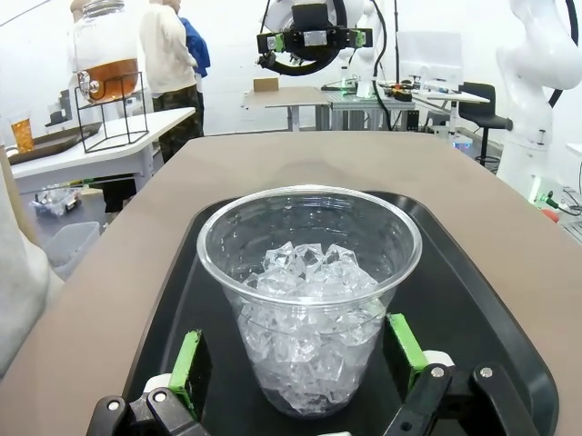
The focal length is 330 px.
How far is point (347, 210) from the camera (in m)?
0.17
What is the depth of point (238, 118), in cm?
393.0
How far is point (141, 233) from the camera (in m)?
0.35
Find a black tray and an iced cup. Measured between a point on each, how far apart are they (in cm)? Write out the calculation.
Black tray: pixel (457, 317), depth ~ 23.2 cm
Iced cup: pixel (310, 344), depth ~ 12.5 cm
Gap in the image plane ~ 12.3 cm
Depth gap = 23.2 - 12.5 = 10.7 cm
Straight-line distance = sqrt(gap in the image plane**2 + depth gap**2) = sqrt(12.3**2 + 10.7**2) = 16.3 cm
